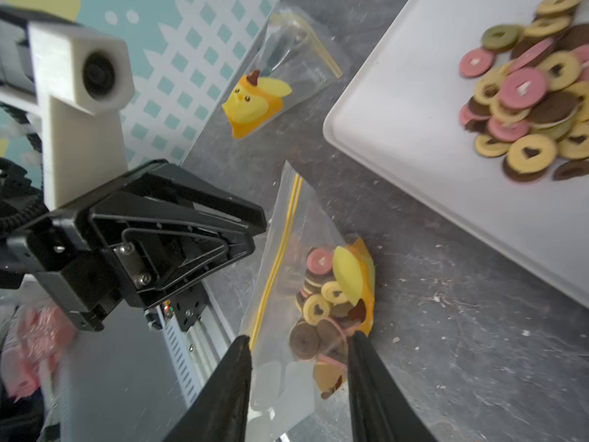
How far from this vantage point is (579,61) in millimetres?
199

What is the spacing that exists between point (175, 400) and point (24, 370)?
54.8 cm

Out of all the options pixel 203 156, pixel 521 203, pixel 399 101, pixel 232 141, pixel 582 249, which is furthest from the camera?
pixel 203 156

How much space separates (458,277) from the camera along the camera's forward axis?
0.766 ft

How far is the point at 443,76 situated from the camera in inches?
11.39

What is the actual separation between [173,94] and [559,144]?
0.682m

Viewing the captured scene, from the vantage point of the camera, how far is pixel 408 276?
0.846 feet

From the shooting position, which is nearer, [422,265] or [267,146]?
[422,265]

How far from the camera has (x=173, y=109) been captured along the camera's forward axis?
0.606 metres

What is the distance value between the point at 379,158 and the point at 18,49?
30.6cm

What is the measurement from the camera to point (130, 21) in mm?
485

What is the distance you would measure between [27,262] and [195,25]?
0.617 meters

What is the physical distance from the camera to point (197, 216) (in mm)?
136

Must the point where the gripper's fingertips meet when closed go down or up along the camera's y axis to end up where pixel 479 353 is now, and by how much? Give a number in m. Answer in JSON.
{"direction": "down", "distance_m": 0.057}

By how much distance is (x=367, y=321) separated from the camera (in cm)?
22.4

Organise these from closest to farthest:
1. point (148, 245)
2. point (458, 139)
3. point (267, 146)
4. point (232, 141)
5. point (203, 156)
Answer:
point (148, 245) → point (458, 139) → point (267, 146) → point (232, 141) → point (203, 156)

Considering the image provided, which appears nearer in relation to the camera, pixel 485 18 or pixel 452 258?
pixel 452 258

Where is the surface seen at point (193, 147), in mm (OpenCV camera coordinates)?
(-240, -163, 588)

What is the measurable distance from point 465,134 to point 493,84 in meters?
0.046

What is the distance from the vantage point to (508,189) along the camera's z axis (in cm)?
22.8

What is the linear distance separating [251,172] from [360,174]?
0.687 ft

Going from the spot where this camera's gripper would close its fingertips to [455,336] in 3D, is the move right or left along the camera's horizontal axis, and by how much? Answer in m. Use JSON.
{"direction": "right", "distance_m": 0.144}

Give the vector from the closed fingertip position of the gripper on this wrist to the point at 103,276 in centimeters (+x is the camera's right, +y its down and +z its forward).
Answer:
(-10.9, -1.9, 4.5)

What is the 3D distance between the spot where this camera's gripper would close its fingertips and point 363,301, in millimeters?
134

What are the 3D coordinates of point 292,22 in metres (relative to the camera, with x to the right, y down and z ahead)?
(-0.004, -0.307, 0.401)

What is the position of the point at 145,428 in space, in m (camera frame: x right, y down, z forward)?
(-0.245, 0.318, 0.418)
